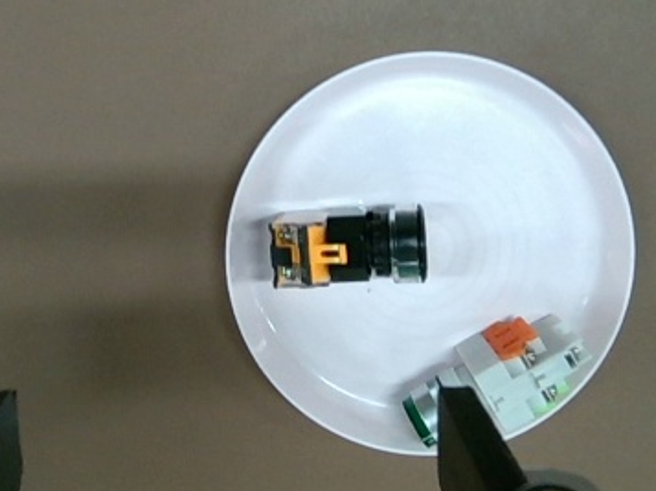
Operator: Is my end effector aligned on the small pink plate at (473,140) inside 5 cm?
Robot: no
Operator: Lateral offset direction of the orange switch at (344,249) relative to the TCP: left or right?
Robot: right
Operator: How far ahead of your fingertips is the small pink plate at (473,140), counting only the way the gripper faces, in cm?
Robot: 17.3
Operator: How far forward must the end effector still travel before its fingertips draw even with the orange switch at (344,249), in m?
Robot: 0.136
